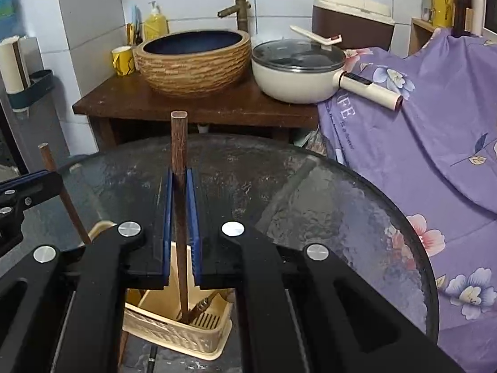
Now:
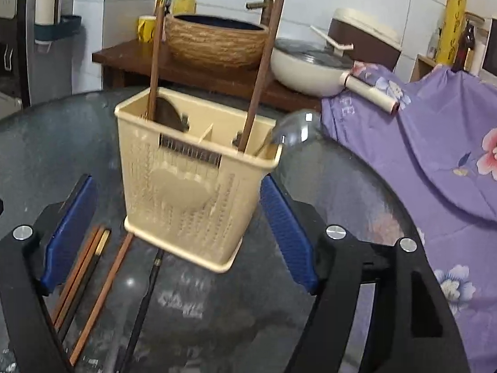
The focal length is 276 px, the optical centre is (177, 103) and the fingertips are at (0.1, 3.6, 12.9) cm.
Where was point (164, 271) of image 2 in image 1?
[159, 364]
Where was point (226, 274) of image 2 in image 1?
[218, 360]
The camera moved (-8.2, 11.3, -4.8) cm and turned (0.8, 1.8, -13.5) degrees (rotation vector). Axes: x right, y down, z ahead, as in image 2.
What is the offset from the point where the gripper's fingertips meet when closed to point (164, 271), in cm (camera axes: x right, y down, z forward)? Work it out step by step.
Match in image 1: (159, 364)
Lens distortion: too large to triangulate
Depth ~ 25.0 cm
Right of the camera ~ -1.4 cm
Down from the camera ~ 17.6 cm
From the fingertips = (right, down, depth) - fingertips = (-1.4, 17.6, 25.0) - (0.1, 3.6, 12.9) = (-1.5, 14.0, 12.1) cm
Between the fingers? no
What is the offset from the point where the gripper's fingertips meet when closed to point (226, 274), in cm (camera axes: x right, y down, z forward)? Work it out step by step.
Match in image 1: (218, 360)
Lens distortion: too large to triangulate
Depth ~ 25.1 cm
Right of the camera ~ 5.2 cm
Down from the camera ~ 18.3 cm
From the fingertips = (right, down, depth) - fingertips = (5.2, 18.3, 25.1) - (0.1, 3.6, 12.9) = (5.1, 14.7, 12.2) cm
Between the fingers? no
